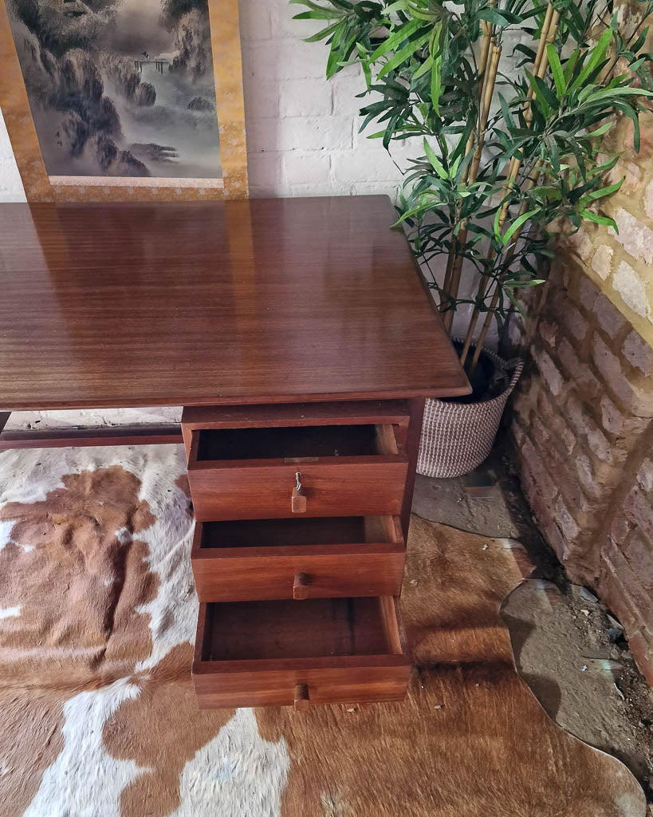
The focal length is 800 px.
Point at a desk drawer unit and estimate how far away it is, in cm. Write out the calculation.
Pixel: (300, 550)
Edges: (297, 708), (300, 406)
Span in the image = sqrt((300 - 297)^2 + (708 - 406)^2) = 302 px
Actual span ≈ 52.0 cm
Distance from the camera = focal length * actual span / span in the image = 800 * 52.0 / 302 = 137.7 cm
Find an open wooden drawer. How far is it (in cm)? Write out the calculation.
Pixel: (299, 652)
Edges: (194, 657), (403, 649)
Span in the image = sqrt((403 - 194)^2 + (657 - 649)^2) = 209 px
Actual span ≈ 37.2 cm
Distance from the camera = focal length * actual span / span in the image = 800 * 37.2 / 209 = 142.4 cm
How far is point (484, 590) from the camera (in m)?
1.769
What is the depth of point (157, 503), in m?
1.981
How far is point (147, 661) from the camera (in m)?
1.636
